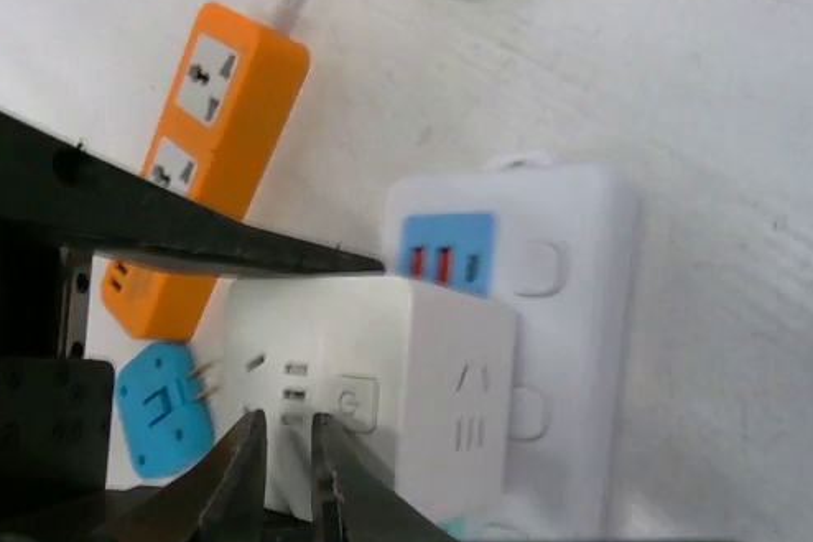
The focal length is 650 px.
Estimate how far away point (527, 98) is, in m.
0.221
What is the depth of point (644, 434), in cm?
19.6
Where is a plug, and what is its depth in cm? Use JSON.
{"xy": [160, 394], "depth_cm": 33.5}
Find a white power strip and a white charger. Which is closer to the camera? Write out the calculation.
White power strip: at (552, 256), depth ≈ 17.2 cm
White charger: at (405, 358), depth ≈ 13.7 cm
Comparison: 13.7 < 17.2
Closer to the camera: white charger
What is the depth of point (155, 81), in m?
0.366
